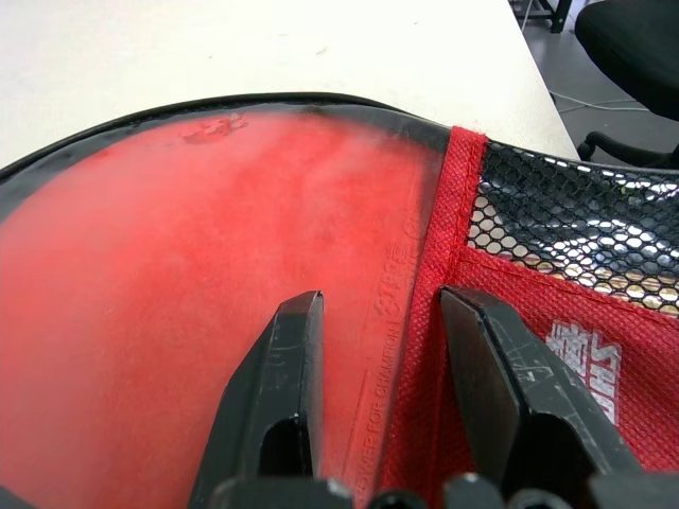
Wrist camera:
Estimate the camera's range to the spot at (357, 80). A rough figure will do.
=> 8 inches
Give me the range from the camera to the spot at (194, 328). A rough figure will do.
=> 4 inches
Between the spot at (345, 228) and the spot at (505, 315), what's closest to the camera?
=> the spot at (505, 315)
How much distance lies between the spot at (465, 237) and the spot at (17, 92), point to point? A rough figure will do.
=> 9 inches
The spot at (465, 237) or the spot at (17, 92), farther from camera?
=> the spot at (17, 92)
